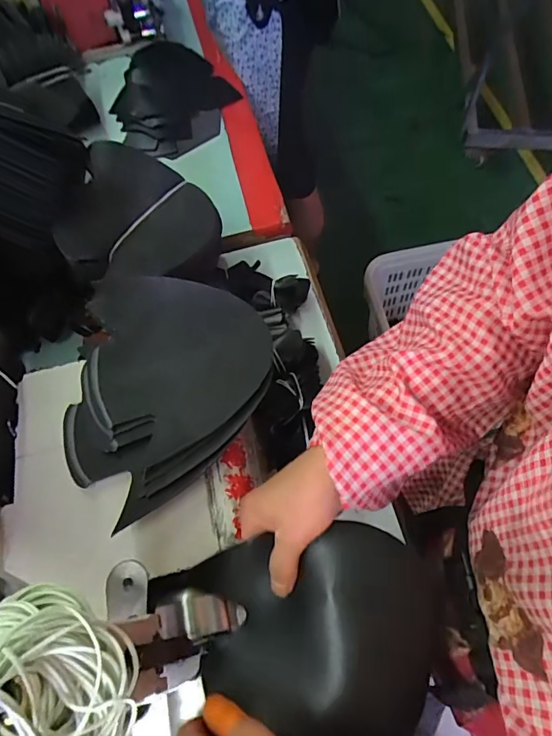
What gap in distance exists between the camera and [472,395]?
34.5 centimetres

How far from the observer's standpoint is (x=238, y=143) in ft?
2.425

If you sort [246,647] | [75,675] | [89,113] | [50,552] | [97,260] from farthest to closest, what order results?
[89,113], [97,260], [50,552], [246,647], [75,675]

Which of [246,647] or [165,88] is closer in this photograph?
[246,647]

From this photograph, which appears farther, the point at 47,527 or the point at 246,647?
the point at 47,527

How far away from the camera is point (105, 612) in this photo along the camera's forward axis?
1.208 feet

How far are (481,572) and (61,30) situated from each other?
100.1 cm

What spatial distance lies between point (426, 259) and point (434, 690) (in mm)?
1051

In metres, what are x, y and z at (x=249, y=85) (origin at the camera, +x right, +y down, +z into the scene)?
(-0.049, -0.522, 0.851)

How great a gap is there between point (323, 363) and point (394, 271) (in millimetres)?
721

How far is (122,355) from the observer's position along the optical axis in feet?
1.465

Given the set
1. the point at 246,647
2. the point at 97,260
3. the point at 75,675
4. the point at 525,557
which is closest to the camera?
the point at 75,675

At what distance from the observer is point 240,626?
1.169 feet

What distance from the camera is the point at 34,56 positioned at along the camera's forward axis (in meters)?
0.765

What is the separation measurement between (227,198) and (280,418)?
1.256ft

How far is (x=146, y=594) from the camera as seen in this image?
1.218 feet

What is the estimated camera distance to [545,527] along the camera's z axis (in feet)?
0.857

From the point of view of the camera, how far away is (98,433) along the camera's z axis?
1.389 feet

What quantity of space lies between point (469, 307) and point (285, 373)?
0.806ft

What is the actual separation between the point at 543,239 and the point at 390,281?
0.979 m

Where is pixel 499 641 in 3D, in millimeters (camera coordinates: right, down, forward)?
(147, 180, 302)

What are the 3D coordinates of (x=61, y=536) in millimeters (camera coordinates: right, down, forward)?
(-185, 146, 398)

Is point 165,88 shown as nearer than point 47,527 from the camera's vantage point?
No
